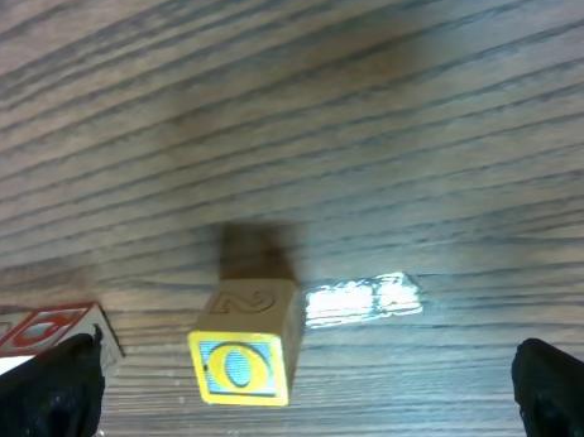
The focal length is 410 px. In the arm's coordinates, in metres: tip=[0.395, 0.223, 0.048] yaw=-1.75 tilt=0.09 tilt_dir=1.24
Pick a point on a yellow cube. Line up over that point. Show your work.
Yellow cube: pixel (247, 334)
Going straight down, the gripper lands at: (331, 247)
Error right in the image ≈ -0.023 m
Error up in the image ≈ -0.016 m
Image right, in the arm's axes = (cos(yaw), sin(yaw)) = (cos(-1.75), sin(-1.75)) = (-0.178, -0.984)
Image up, in the arm's axes = (-sin(yaw), cos(yaw)) = (0.984, -0.178)
Move = error right × image right + error up × image up = -0.023 × (-0.178, -0.984) + (-0.016) × (0.984, -0.178) = (-0.012, 0.025) m
New position = tip + move = (0.395, 0.223) + (-0.012, 0.025) = (0.383, 0.248) m
Length of the move = √((-0.012)² + 0.025²) = 0.028 m
Lined up before the move (within 0.02 m)? 0.028 ≥ 0.02, so no
